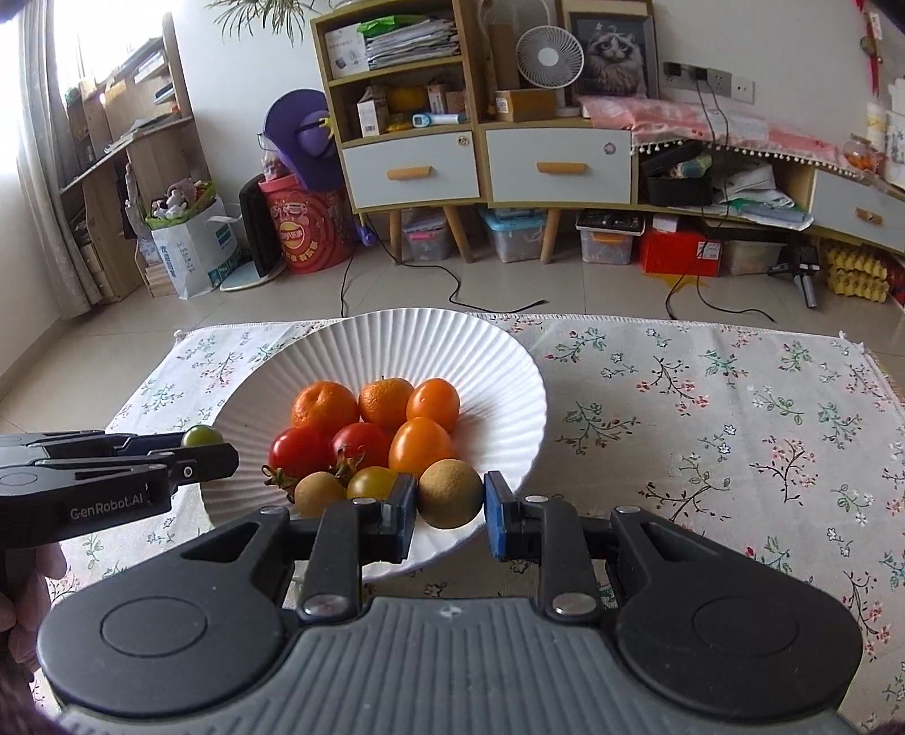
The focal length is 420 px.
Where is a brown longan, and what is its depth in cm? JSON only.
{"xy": [451, 493], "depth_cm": 12.9}
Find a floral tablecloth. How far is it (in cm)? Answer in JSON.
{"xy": [707, 407], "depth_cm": 24.9}
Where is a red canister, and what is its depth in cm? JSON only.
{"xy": [306, 232], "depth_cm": 122.0}
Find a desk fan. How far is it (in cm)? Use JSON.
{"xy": [550, 57], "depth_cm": 80.6}
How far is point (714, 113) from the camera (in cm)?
72.8
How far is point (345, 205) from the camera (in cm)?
128.9
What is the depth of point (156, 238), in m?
1.21
